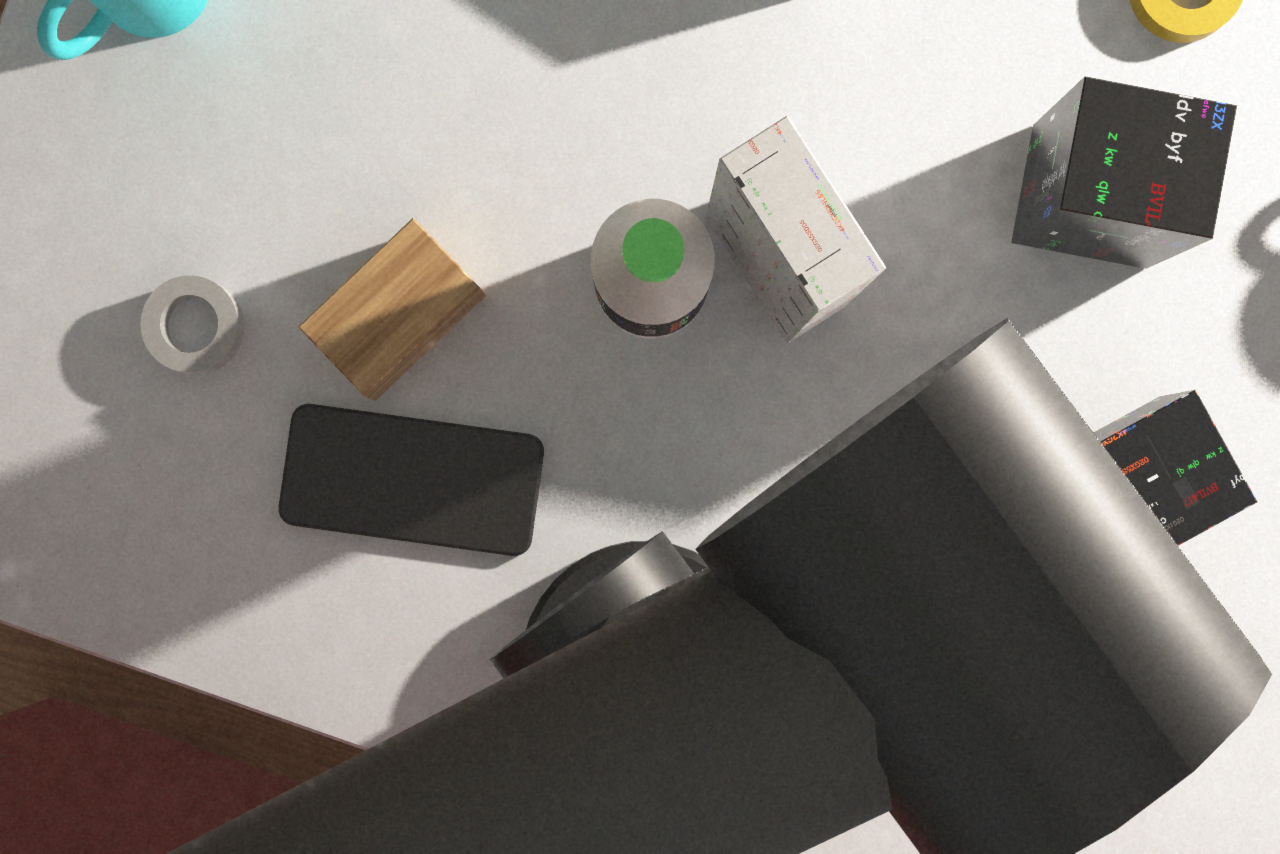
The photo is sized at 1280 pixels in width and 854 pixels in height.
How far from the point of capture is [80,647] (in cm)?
111.0

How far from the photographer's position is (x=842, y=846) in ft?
3.631

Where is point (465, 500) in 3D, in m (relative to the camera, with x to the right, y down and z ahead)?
(-0.097, 0.041, 1.105)

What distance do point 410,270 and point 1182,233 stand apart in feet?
1.313

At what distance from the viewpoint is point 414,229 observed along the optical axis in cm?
107.0

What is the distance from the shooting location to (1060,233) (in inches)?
41.57

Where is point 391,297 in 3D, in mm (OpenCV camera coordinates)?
(-133, -69, 1069)

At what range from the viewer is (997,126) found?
1121 mm

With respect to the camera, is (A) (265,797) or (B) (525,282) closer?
(B) (525,282)

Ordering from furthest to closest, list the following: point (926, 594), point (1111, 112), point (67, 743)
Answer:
point (67, 743) → point (1111, 112) → point (926, 594)

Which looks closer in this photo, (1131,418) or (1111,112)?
(1111,112)

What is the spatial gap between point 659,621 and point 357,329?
57.4 centimetres

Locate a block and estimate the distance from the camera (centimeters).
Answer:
(392, 310), 106.9 centimeters

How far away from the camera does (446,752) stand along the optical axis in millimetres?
536

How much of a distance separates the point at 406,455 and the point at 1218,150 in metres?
0.459

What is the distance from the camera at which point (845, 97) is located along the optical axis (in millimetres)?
1121

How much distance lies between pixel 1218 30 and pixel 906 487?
29.02 inches

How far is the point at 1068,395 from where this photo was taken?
1116 mm
